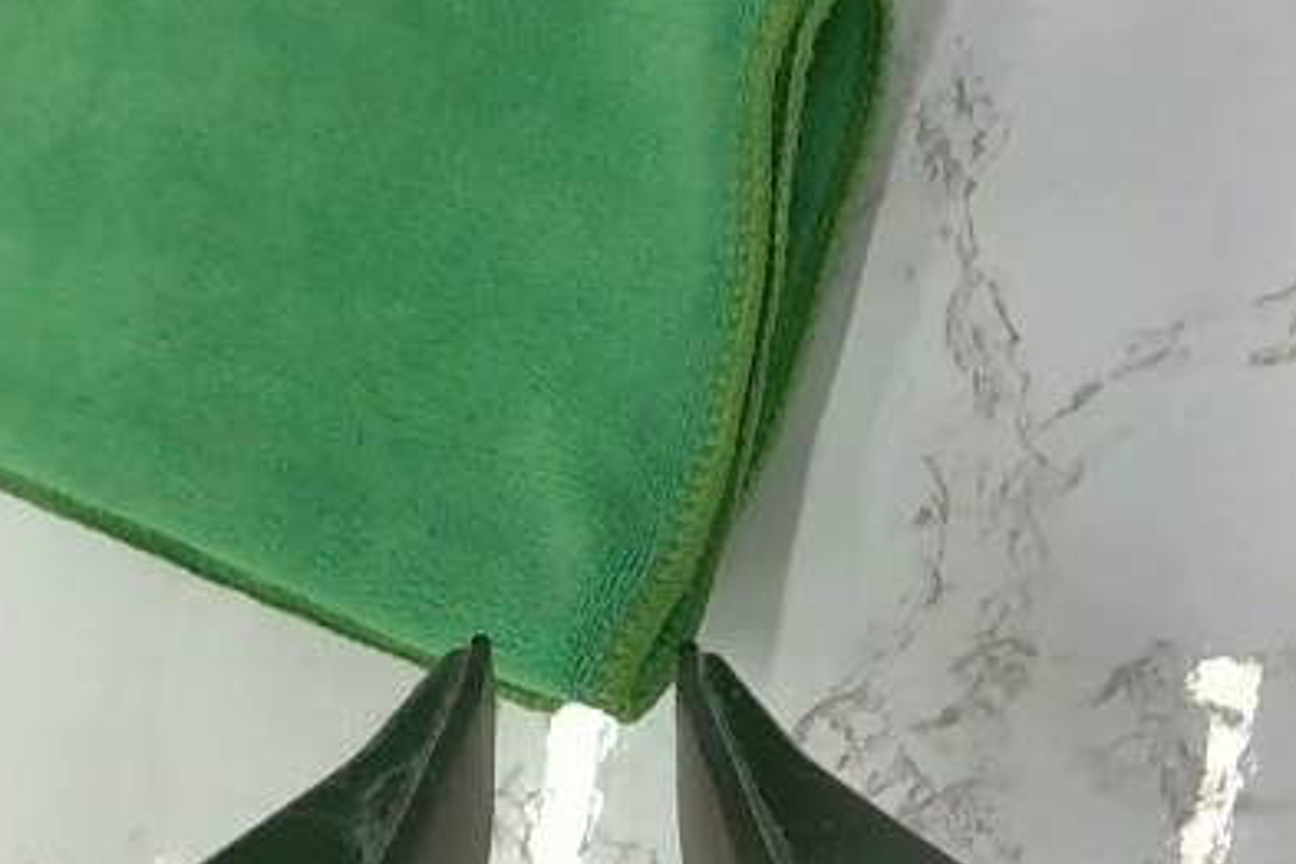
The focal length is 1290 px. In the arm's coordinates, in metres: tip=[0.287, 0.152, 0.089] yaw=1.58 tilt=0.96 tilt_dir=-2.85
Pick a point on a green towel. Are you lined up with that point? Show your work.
Green towel: at (328, 202)
Going straight down, the gripper lands at: (755, 638)
Error right in the image ~ -0.075 m
Error up in the image ~ 0.079 m
Image right, in the arm's axes = (cos(yaw), sin(yaw)) = (cos(1.58), sin(1.58)) = (-0.009, 1.000)
Image up, in the arm's axes = (-sin(yaw), cos(yaw)) = (-1.000, -0.009)
Move = error right * image right + error up * image up = -0.075 * (-0.009, 1.000) + 0.079 * (-1.000, -0.009) = (-0.078, -0.076) m
Target = tip + move = (0.287, 0.152) + (-0.078, -0.076) = (0.209, 0.076) m
Length of the move = sqrt((-0.078)**2 + (-0.076)**2) = 0.109 m
Lined up (within 0.02 m)? 0.109 >= 0.02, so no
